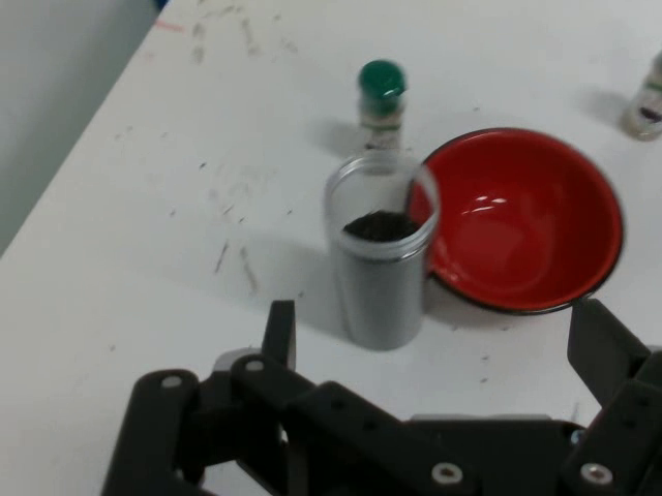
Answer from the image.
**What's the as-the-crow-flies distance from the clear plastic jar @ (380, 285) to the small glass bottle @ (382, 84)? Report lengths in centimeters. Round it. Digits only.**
17

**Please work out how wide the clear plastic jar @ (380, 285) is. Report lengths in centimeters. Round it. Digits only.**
5

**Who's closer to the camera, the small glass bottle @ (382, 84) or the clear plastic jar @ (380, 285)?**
clear plastic jar

